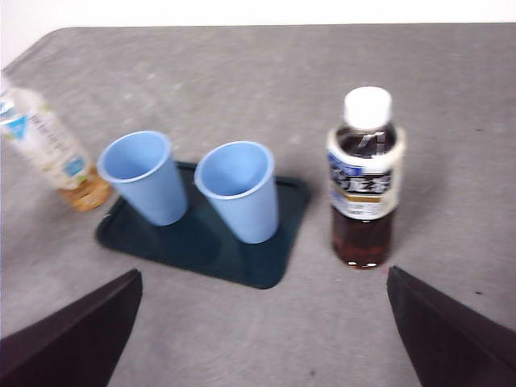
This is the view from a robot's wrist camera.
Input: Which direction, left or right, would the bottle at (366, 147) travel in this view if relocated to the gripper's other side?
Output: Left
Input: If the gripper moves right in the camera's view, relative to the bottle at (366, 147) is it heading away from it or toward it?
Output: Toward it
